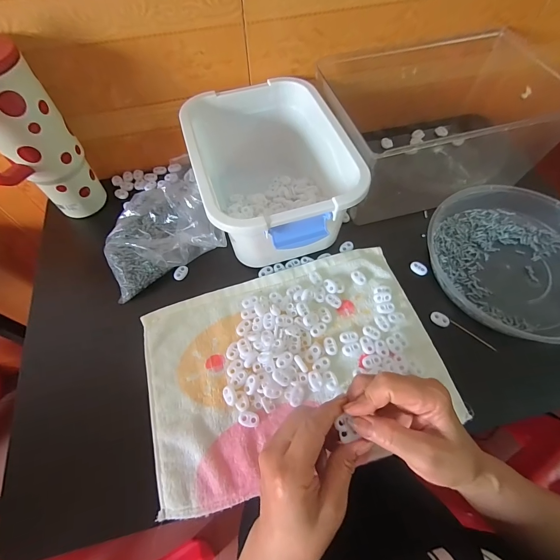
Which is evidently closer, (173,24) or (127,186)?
(173,24)

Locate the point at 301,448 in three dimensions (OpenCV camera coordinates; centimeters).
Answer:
(1.7, 12.7, 23.6)

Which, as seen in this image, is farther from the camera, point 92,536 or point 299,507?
point 92,536

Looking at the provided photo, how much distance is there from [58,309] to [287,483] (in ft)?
1.279

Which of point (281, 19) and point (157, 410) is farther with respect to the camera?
point (281, 19)

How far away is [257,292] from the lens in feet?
1.368

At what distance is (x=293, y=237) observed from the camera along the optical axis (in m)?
0.368

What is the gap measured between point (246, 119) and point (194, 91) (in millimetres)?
84

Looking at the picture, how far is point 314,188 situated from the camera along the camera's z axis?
48.7cm

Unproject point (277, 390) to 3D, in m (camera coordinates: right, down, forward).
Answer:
(-0.002, 0.123, 0.349)

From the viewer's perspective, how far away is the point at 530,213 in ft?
1.539

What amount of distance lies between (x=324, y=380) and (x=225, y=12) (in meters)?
0.457

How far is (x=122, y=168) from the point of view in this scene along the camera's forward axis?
54.1cm

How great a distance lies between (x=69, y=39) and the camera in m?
0.372

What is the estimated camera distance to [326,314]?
39.6 cm

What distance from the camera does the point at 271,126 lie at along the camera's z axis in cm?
48.1

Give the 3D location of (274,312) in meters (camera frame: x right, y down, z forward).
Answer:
(-0.006, 0.040, 0.391)

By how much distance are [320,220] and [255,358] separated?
0.178 m

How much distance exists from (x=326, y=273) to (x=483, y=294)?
0.206m

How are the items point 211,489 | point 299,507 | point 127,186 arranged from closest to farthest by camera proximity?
point 299,507
point 211,489
point 127,186

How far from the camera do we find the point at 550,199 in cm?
45.0

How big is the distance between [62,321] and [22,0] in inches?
14.56

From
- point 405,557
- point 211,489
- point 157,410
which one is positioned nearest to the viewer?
point 405,557
